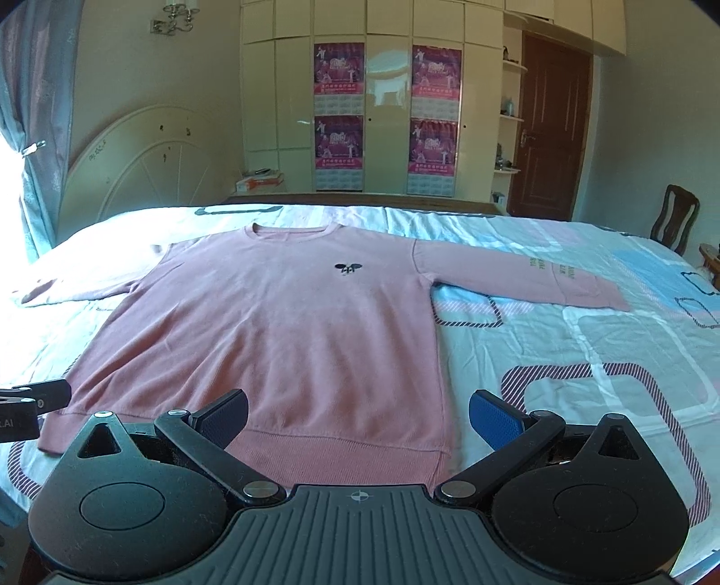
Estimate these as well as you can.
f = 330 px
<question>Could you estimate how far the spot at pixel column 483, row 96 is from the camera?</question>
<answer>220.5 centimetres</answer>
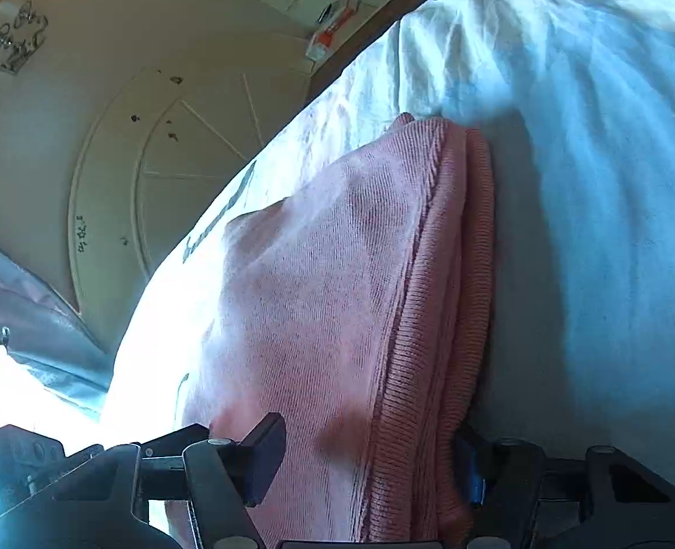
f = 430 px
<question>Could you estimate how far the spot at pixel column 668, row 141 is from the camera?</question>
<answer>10.6 centimetres</answer>
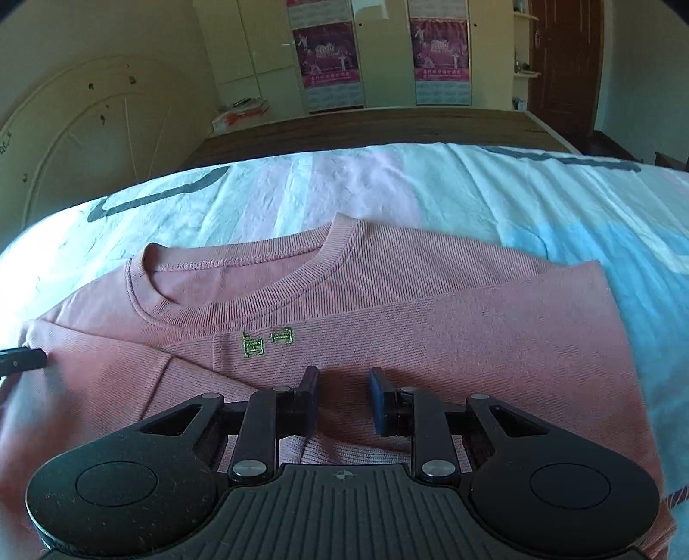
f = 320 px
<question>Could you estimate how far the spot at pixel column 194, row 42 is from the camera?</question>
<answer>145.2 centimetres</answer>
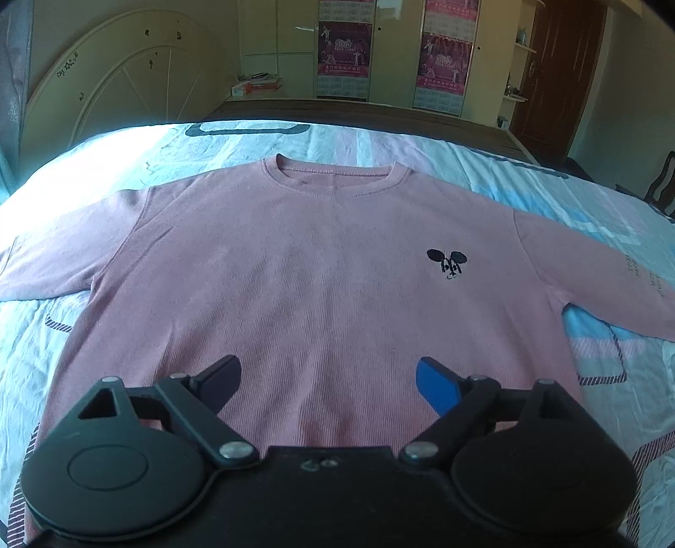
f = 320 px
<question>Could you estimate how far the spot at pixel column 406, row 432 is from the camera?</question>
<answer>20.5 centimetres</answer>
